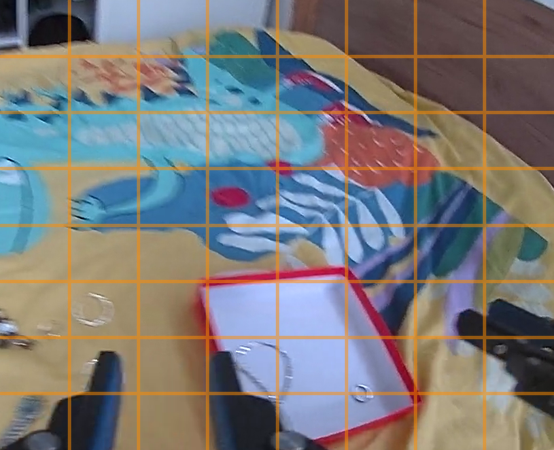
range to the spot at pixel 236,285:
48 centimetres
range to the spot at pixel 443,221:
68 centimetres
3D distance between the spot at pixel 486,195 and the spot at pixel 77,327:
67 centimetres
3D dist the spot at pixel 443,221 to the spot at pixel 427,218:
3 centimetres
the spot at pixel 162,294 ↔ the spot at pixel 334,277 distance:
22 centimetres
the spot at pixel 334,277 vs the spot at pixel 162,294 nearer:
the spot at pixel 162,294
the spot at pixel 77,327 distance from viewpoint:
40 centimetres
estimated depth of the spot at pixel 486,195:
68 centimetres
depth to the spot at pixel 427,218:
69 centimetres
